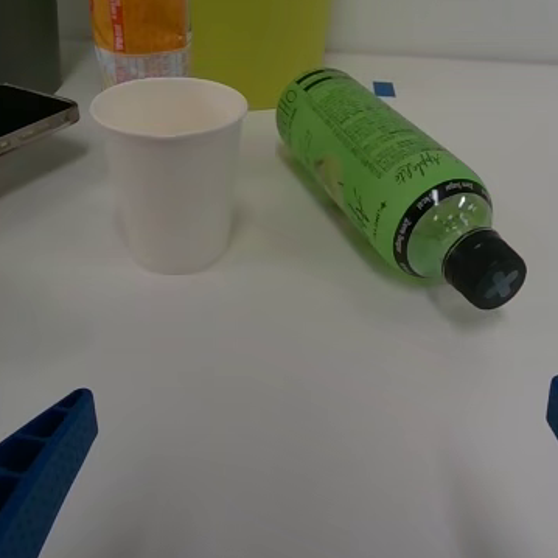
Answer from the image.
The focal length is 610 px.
### Could you work out the distance between the can at [139, 13] and the green-label bottle at [414, 202]?
17.1cm.

### Judging by the image, how wide do you think the green-label bottle is?
5.9cm.

### the depth at the can?
31.2cm.

